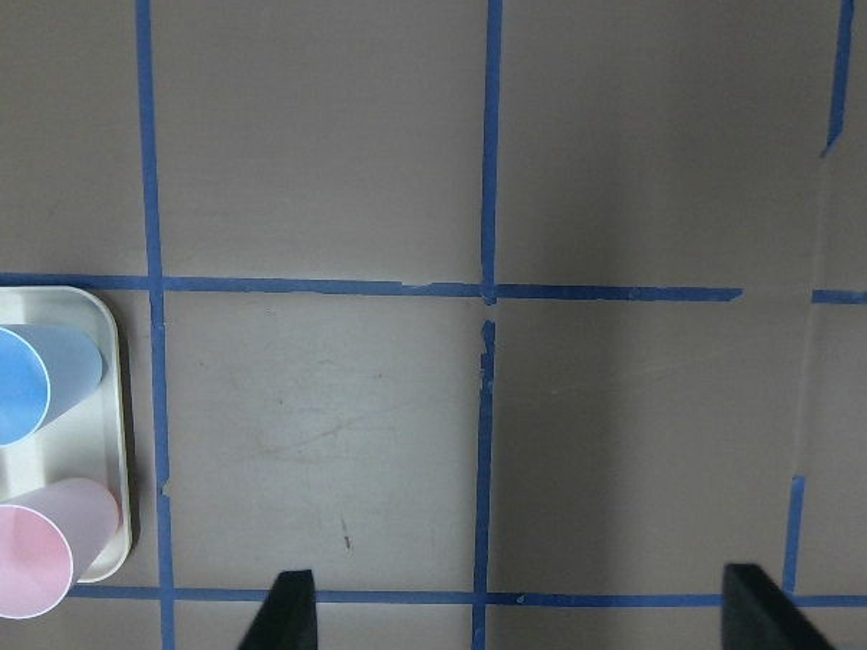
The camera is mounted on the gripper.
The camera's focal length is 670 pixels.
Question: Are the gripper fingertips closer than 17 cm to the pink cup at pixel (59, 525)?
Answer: no

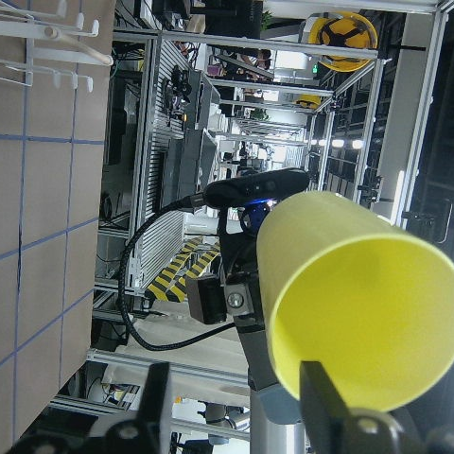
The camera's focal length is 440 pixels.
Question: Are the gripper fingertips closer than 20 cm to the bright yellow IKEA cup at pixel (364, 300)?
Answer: yes

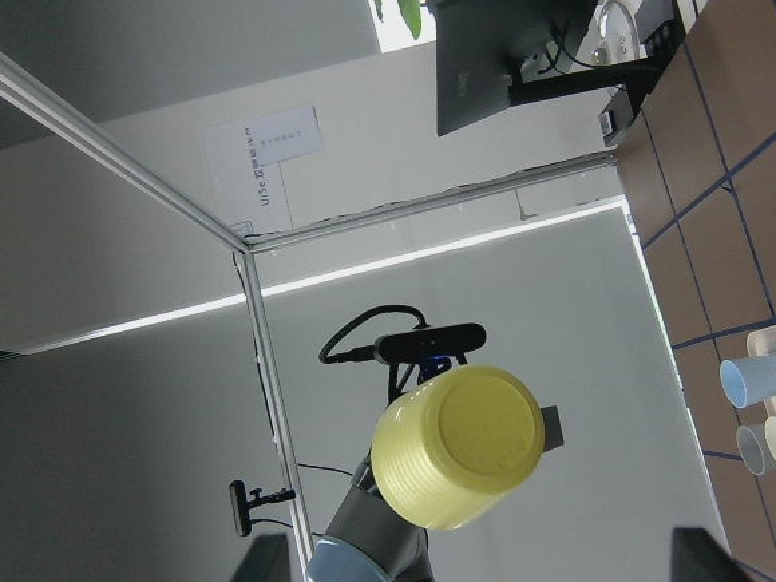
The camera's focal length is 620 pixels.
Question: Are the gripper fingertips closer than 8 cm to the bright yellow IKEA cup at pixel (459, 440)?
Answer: no

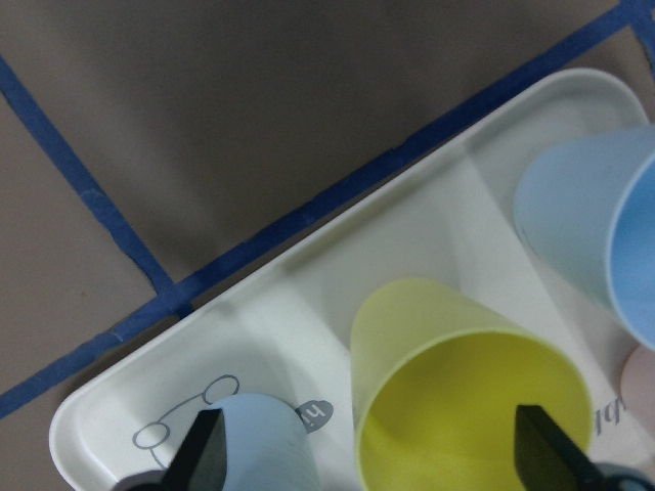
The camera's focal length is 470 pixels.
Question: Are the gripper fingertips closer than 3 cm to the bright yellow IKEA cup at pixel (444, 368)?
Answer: no

